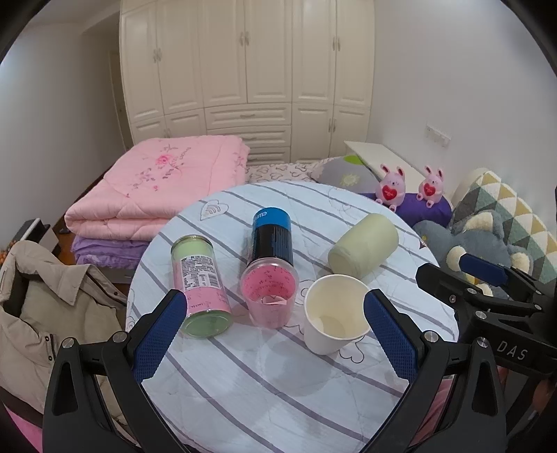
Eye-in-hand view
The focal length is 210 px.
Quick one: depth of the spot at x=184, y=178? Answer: Estimated at 0.91 m.
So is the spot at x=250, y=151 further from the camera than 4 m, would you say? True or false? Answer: false
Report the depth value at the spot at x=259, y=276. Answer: Approximately 0.26 m.
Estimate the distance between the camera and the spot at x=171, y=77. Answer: About 1.38 m from the camera.
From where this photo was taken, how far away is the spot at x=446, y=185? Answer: About 0.98 m.
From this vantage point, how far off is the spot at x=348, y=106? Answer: Roughly 1.71 m from the viewpoint.
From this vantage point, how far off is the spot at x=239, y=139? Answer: It's about 1.47 m away.
